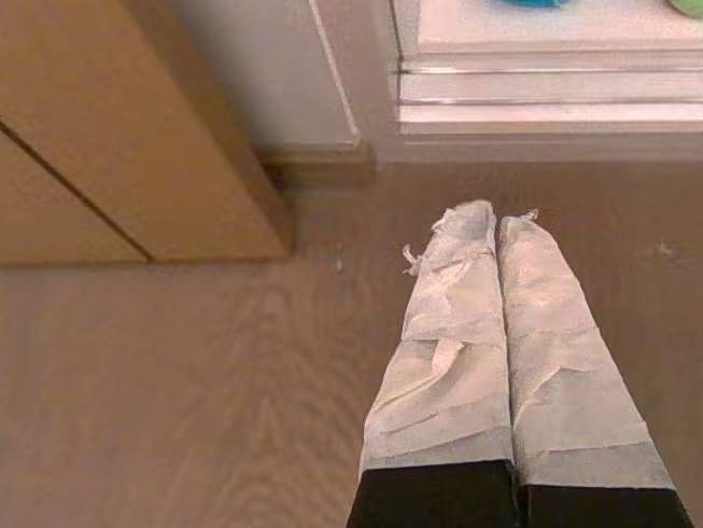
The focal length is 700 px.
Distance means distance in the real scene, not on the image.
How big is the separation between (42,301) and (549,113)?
58.1 centimetres

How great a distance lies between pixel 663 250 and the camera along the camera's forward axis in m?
0.697

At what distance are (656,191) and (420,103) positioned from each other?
270mm

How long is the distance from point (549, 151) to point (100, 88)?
46.4cm

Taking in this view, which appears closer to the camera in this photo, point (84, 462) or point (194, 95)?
point (194, 95)

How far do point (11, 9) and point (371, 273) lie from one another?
419mm

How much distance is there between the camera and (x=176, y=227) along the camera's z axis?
0.688 m

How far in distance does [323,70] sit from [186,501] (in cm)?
42.5

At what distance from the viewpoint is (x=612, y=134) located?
0.713 meters

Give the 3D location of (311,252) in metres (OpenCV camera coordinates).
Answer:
(-0.040, -0.012, 0.767)

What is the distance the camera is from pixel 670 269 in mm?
688

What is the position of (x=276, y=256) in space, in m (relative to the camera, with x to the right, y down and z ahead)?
(-0.076, -0.007, 0.750)

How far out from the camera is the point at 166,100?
0.496 metres

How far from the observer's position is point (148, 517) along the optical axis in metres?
0.687

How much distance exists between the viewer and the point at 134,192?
2.053 feet

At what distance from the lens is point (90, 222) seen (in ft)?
2.252

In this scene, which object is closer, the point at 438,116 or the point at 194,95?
the point at 194,95

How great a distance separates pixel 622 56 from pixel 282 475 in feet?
1.808

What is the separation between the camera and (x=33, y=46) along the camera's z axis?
453 mm

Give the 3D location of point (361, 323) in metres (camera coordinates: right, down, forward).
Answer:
(0.012, 0.061, 0.724)
